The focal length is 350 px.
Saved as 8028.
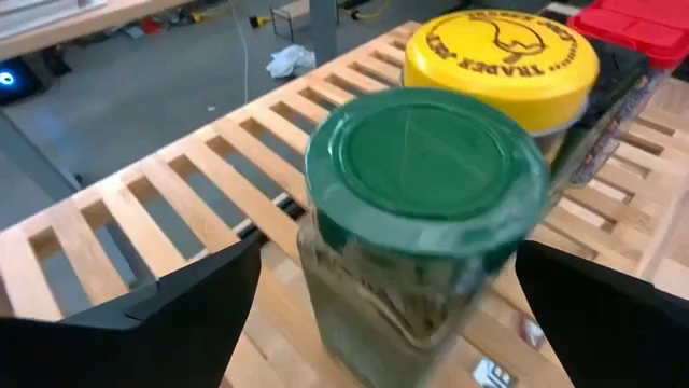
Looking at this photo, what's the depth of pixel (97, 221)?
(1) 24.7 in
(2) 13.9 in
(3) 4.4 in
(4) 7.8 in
4
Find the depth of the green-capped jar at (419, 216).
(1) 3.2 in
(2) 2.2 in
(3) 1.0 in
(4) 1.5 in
2
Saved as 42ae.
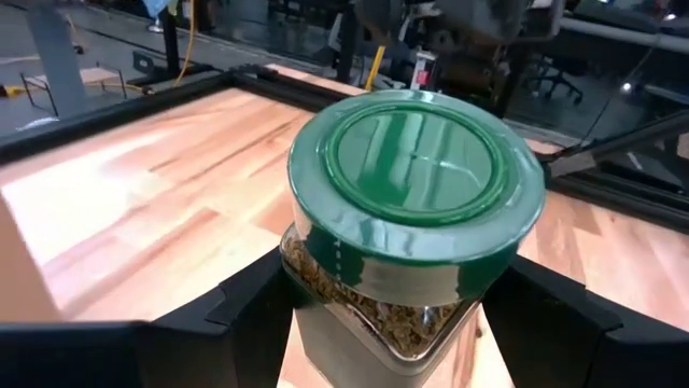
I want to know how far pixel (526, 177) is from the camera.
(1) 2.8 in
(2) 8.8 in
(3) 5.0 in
1
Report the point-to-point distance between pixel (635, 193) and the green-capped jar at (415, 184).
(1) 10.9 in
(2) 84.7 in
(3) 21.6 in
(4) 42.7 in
3
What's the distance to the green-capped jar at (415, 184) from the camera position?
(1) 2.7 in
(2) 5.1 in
1
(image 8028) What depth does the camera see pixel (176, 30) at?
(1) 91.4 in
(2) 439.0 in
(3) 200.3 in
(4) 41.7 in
1
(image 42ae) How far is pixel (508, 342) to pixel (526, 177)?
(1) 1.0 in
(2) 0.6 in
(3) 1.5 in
3
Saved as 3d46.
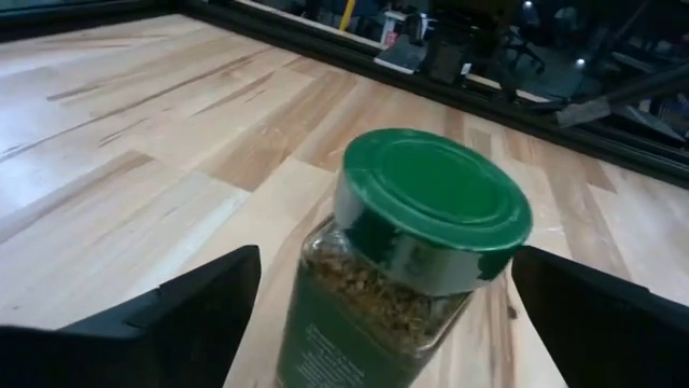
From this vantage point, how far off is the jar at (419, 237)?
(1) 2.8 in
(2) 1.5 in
1
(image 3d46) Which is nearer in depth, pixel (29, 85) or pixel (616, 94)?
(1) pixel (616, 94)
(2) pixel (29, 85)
2
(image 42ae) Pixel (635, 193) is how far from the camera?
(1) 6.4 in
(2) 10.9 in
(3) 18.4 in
3
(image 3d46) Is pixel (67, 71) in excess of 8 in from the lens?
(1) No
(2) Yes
2
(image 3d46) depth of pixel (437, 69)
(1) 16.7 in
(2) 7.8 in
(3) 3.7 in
1
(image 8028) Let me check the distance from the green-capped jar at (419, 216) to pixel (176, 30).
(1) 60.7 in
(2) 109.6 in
2
